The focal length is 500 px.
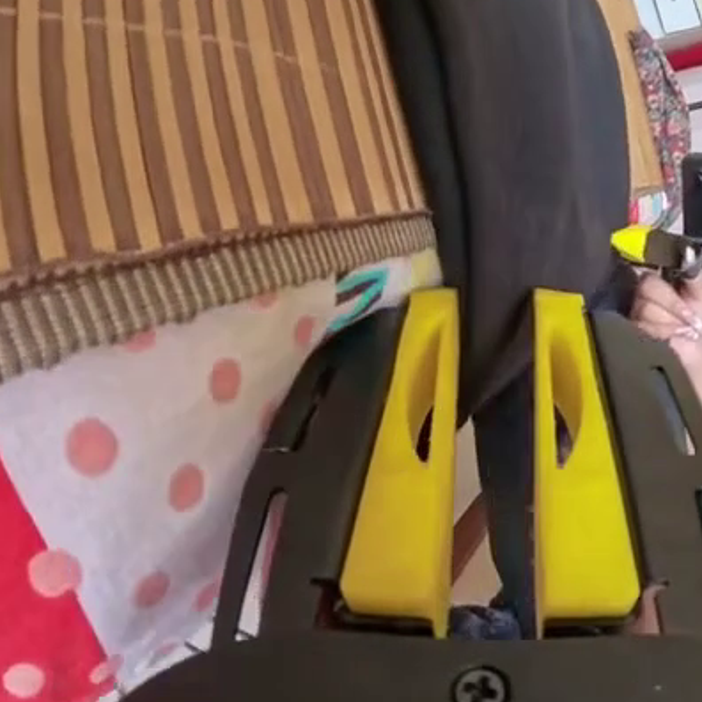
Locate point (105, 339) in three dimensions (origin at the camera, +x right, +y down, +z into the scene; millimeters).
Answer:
(-55, -2, 107)

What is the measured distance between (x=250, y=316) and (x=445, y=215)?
10.2cm

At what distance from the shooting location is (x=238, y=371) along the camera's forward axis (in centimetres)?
14.0

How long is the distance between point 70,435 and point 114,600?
0.045 metres

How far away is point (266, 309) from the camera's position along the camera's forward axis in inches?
5.76

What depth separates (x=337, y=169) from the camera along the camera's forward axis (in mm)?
166

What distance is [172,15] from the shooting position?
0.118 metres

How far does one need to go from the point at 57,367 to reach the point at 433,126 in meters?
0.162

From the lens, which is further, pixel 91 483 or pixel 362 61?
pixel 362 61

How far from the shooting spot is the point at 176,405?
12.5 cm

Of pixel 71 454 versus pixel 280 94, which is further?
pixel 280 94

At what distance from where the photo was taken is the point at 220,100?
0.131 metres

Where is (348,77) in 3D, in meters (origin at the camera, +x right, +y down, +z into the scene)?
(-0.006, -0.103, 0.176)

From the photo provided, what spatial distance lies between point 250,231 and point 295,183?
26mm

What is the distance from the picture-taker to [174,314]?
0.395 feet

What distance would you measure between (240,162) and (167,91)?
28mm

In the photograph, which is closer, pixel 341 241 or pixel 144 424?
pixel 144 424

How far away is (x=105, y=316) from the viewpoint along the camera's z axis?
0.349ft

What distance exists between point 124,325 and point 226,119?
0.207 ft

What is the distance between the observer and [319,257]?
0.522 feet

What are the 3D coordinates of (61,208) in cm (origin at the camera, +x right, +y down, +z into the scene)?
(-6.3, -2.8, 9.8)
